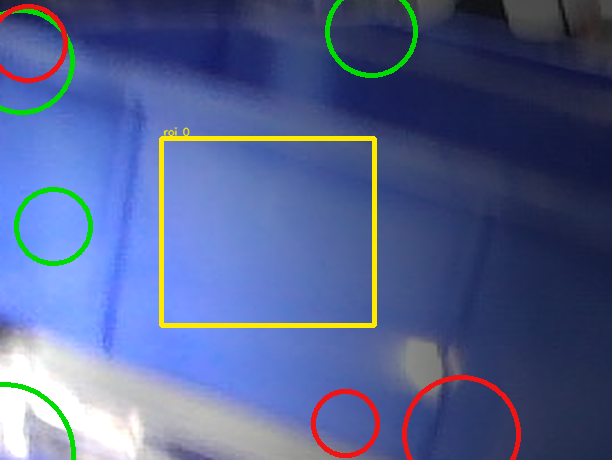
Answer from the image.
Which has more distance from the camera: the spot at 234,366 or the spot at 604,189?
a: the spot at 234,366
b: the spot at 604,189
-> b
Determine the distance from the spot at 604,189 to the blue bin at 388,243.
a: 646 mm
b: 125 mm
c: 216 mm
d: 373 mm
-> d
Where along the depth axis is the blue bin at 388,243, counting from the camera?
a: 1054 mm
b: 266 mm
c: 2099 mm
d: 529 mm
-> d
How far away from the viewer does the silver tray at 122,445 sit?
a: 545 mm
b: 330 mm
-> a
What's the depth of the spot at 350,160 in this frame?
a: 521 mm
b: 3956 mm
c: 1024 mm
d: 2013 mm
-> a
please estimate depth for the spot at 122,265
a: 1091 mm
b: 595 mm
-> b
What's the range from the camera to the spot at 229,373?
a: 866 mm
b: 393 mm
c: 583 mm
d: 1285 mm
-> c
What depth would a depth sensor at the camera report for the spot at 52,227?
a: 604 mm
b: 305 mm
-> a
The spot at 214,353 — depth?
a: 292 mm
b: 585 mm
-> b
